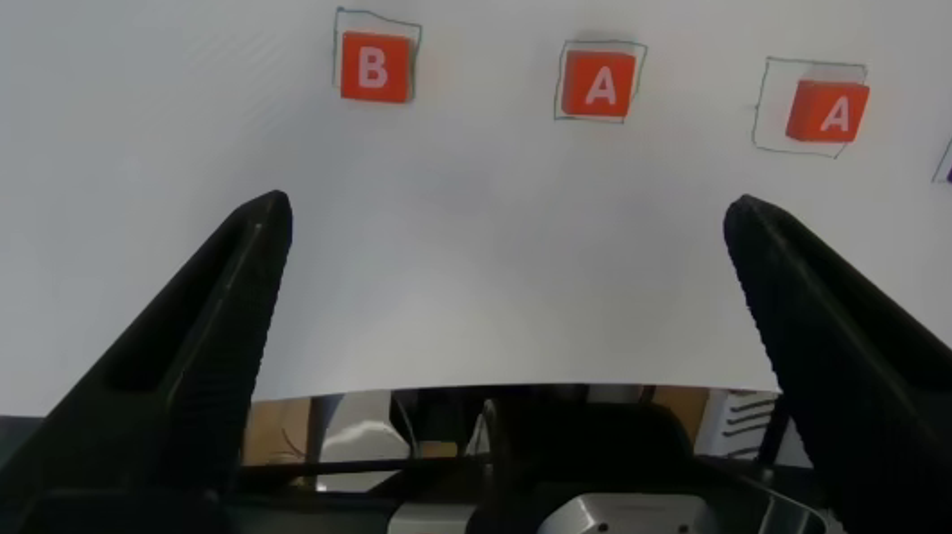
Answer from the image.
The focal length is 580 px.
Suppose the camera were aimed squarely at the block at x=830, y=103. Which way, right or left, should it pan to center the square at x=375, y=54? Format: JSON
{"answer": "left"}
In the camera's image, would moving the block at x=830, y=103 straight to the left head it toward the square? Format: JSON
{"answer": "yes"}
